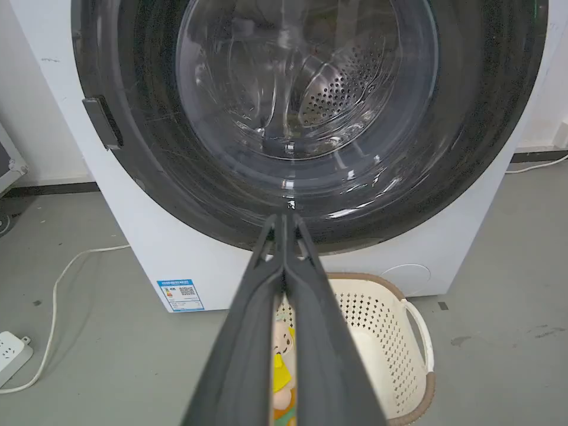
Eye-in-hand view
Input: Using depth, how far is the surface at (x=249, y=135) from the surface at (x=517, y=362)? [cm] Leave out the unit.
Output: 64.5
Input: Find the depth of the surface at (x=246, y=169). [cm] Leave out the unit.
Output: 43.3
Input: distance from camera to the surface at (x=2, y=179)? [cm] Leave out the unit.
Output: 89.3
Input: how far apart the surface at (x=358, y=55) and the surface at (x=246, y=169)
[cm] Leave out the unit.
Output: 21.7
Input: Determine the distance from the surface at (x=485, y=264) to the surface at (x=2, y=179). [cm] Leave out the unit.
Output: 143.1
Input: what is distance of the surface at (x=485, y=264) to the camera
[cm] Leave out the unit.
Output: 70.0
